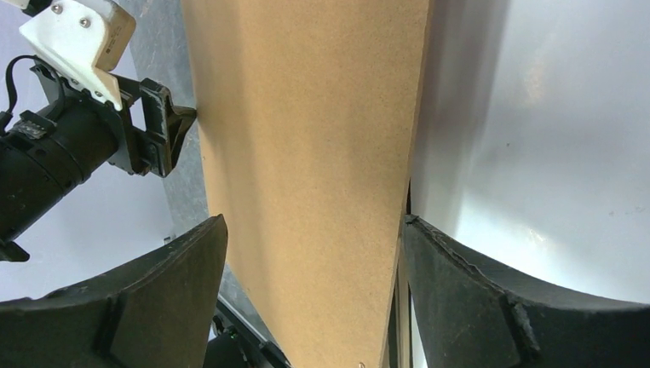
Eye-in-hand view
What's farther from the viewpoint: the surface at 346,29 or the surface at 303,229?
surface at 303,229
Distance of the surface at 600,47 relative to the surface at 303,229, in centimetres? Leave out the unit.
18.7
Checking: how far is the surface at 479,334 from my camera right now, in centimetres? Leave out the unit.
8.0
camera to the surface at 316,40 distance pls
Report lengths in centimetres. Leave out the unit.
19.0
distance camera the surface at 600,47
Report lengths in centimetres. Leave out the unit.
11.7
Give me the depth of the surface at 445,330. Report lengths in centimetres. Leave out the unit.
10.0
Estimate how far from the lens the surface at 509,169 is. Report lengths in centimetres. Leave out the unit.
15.0
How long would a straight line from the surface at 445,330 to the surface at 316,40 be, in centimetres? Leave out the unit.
15.0
